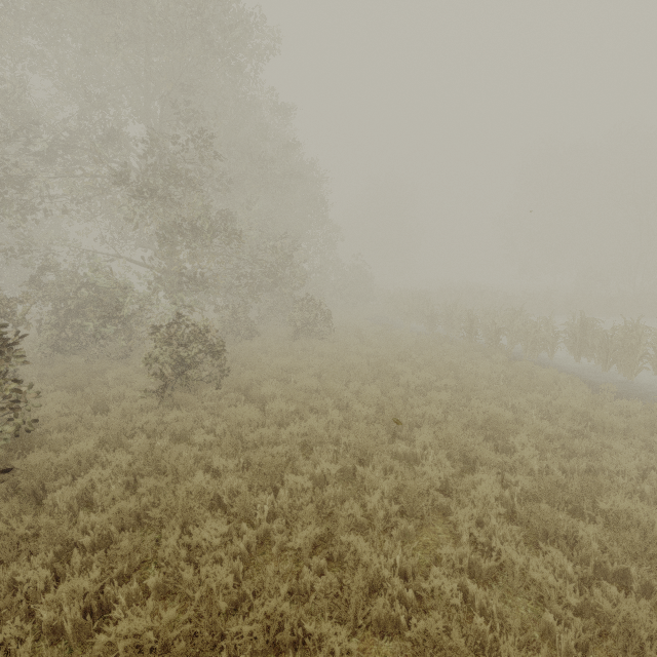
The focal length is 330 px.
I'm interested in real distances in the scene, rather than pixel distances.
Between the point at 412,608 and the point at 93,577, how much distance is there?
11.9ft

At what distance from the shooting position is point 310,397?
907cm

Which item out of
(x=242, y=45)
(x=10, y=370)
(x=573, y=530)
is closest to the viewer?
(x=573, y=530)

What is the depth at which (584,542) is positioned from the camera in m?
4.16

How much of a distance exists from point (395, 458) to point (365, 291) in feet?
79.2

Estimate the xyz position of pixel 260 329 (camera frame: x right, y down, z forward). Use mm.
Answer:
(-3952, 30, 19016)

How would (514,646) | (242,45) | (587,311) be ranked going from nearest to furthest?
1. (514,646)
2. (242,45)
3. (587,311)

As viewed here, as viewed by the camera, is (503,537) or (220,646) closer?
(220,646)

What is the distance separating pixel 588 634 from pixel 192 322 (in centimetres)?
941

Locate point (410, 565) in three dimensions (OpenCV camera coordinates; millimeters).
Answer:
(946, 2742, 3807)

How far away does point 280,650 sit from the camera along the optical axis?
3.36 meters

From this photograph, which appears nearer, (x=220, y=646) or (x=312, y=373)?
(x=220, y=646)

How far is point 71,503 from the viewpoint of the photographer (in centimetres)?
515

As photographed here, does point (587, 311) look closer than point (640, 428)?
No

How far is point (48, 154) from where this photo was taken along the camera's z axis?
12758mm

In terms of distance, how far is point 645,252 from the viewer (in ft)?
87.8

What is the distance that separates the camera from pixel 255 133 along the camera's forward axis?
18141 millimetres

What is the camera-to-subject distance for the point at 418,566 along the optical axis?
14.0 ft

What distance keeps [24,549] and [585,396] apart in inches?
453
